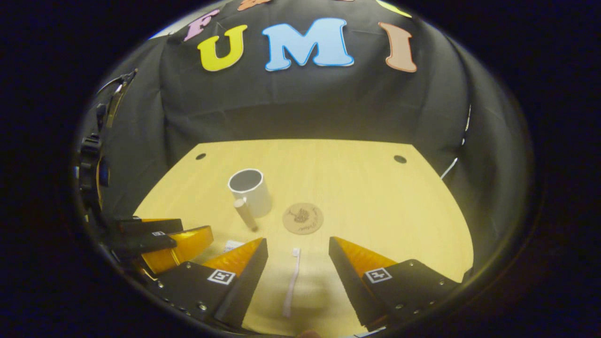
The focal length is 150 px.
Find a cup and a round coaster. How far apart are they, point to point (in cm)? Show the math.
Cup: at (247, 184), depth ≈ 30.5 cm
Round coaster: at (303, 215), depth ≈ 28.9 cm
Gap in the image plane ≈ 13.7 cm
Depth gap = 30.5 - 28.9 = 1.6 cm
Straight-line distance = √(gap in the image plane² + depth gap²) = √(13.7² + 1.6²) = 13.8 cm
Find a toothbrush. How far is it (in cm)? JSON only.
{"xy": [297, 249], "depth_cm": 23.0}
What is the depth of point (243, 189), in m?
0.301
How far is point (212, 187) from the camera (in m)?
0.376
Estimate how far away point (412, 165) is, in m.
0.439
